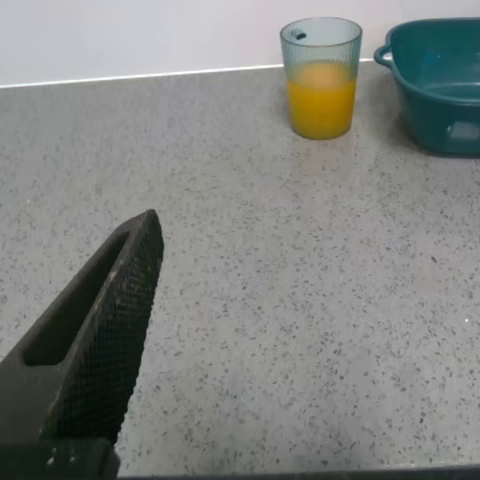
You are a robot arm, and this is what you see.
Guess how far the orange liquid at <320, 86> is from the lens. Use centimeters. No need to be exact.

44cm or so.

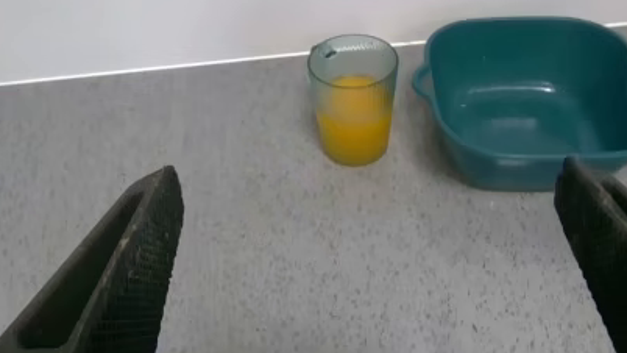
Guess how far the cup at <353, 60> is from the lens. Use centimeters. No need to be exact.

50cm or so.

